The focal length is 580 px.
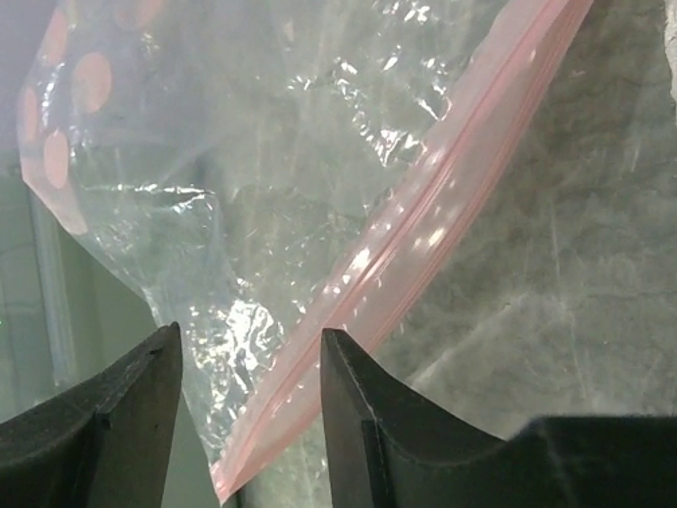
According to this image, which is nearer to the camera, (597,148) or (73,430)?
(73,430)

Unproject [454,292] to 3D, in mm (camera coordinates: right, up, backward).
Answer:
(39, -13, -203)

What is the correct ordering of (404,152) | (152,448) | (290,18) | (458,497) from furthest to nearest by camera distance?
1. (290,18)
2. (404,152)
3. (152,448)
4. (458,497)

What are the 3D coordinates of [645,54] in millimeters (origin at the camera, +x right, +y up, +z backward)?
(68, 44, -138)

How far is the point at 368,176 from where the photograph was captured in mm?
237

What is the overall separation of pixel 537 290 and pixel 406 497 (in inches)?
4.94

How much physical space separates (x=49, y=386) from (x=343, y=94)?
27.7 cm

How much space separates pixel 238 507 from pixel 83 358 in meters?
0.17

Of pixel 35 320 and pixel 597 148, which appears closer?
pixel 597 148

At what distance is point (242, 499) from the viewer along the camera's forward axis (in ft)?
1.45

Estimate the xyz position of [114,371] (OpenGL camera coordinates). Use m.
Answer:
(-0.042, -0.022, -0.105)

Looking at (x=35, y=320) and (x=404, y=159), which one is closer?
(x=404, y=159)

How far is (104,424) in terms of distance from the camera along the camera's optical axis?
80 millimetres

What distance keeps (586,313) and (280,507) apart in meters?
0.28

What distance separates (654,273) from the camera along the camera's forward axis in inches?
5.58

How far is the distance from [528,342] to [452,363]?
0.04 meters

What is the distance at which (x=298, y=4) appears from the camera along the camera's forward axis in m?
0.27

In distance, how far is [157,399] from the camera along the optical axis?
111mm

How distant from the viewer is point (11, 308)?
1.185ft

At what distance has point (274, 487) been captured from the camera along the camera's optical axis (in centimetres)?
37.8

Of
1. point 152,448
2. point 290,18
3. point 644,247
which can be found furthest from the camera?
point 290,18

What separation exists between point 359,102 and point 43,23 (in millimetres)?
457

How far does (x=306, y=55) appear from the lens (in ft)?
0.89
